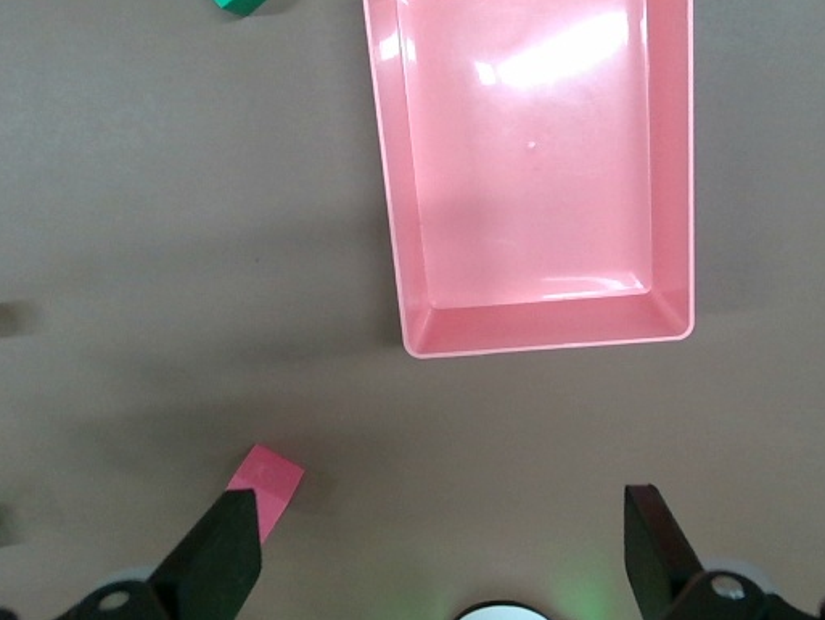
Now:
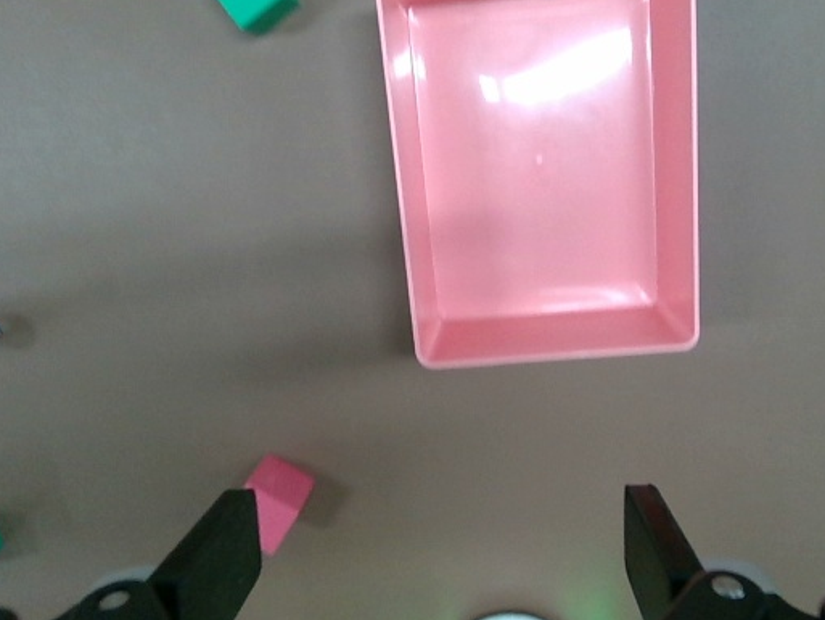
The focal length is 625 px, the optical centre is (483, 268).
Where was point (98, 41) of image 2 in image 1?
[76, 21]
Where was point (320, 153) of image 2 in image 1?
[306, 138]
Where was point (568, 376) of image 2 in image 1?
[561, 366]
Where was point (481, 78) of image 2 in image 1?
[472, 60]
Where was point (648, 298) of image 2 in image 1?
[643, 287]
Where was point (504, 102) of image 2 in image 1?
[495, 85]
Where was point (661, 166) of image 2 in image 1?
[657, 152]
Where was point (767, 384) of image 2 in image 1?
[764, 374]
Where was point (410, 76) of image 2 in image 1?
[398, 58]
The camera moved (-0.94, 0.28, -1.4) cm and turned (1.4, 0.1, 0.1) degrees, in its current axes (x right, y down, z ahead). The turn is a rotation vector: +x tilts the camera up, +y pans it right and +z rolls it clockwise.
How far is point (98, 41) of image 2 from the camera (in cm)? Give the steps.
Match in image 1: (76, 21)
Lens distortion: small
Corrected for the turn = (76, 21) rotated by (-1.4, -0.1, -0.1) degrees = (78, 39)
Parallax in x = 78 - 98 = -20 px
Pixels from centre = 78 - 483 = -405 px
Depth = (focal length * move right - pixels from centre * move ahead) / parallax = (625 * (-0.94) - (-405) * (-1.4)) / (-20) = (-587.5 - 567) / (-20) = -1154.5 / (-20) = 57.7 cm
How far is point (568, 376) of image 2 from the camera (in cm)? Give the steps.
Match in image 1: (561, 366)
Lens distortion: small
Corrected for the turn = (561, 366) rotated by (-1.4, -0.1, -0.1) degrees = (560, 382)
Parallax in x = 560 - 568 = -8 px, too small to triangulate
Depth by eye ≈ 63.8 cm
